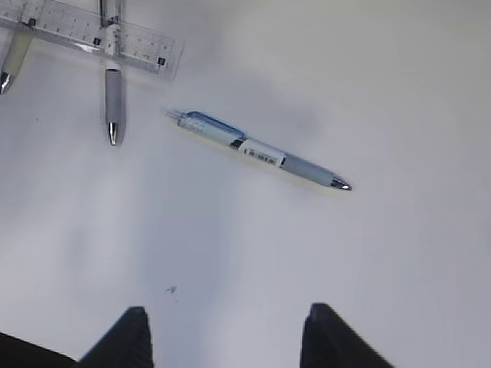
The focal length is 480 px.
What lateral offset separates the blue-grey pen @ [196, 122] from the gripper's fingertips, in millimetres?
left by 15 millimetres

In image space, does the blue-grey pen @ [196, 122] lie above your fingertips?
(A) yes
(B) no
A

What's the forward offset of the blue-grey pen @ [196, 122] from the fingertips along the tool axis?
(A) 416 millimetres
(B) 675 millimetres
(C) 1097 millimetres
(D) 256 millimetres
D

